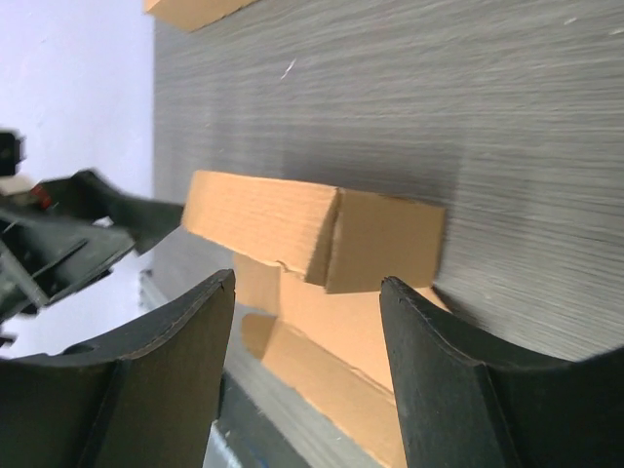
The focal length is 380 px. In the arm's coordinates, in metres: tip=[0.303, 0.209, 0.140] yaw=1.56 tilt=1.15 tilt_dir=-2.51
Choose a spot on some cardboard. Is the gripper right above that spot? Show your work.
Cardboard: pixel (343, 239)
Where the gripper would land: (476, 258)
Error right in the picture ~ -0.020 m
Error up in the picture ~ 0.013 m
Picture right, in the arm's axes = (cos(yaw), sin(yaw)) = (cos(1.56), sin(1.56)) = (0.011, 1.000)
Picture up, in the arm's axes = (-sin(yaw), cos(yaw)) = (-1.000, 0.011)
Move = error right * picture right + error up * picture up = -0.020 * (0.011, 1.000) + 0.013 * (-1.000, 0.011) = (-0.013, -0.020) m
Target = tip + move = (0.303, 0.209) + (-0.013, -0.020) = (0.290, 0.189) m
Length of the move = sqrt((-0.013)**2 + (-0.020)**2) = 0.024 m
Lined up (within 0.02 m)? 0.024 >= 0.02, so no
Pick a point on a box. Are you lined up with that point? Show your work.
Box: pixel (319, 340)
Where the gripper would land: (476, 258)
Error right in the picture ~ -0.147 m
Error up in the picture ~ -0.091 m
Picture right, in the arm's axes = (cos(yaw), sin(yaw)) = (cos(1.56), sin(1.56)) = (0.011, 1.000)
Picture up, in the arm's axes = (-sin(yaw), cos(yaw)) = (-1.000, 0.011)
Move = error right * picture right + error up * picture up = -0.147 * (0.011, 1.000) + (-0.091) * (-1.000, 0.011) = (0.089, -0.148) m
Target = tip + move = (0.303, 0.209) + (0.089, -0.148) = (0.392, 0.061) m
Length of the move = sqrt(0.089**2 + (-0.148)**2) = 0.173 m
Lined up (within 0.02 m)? 0.173 >= 0.02, so no
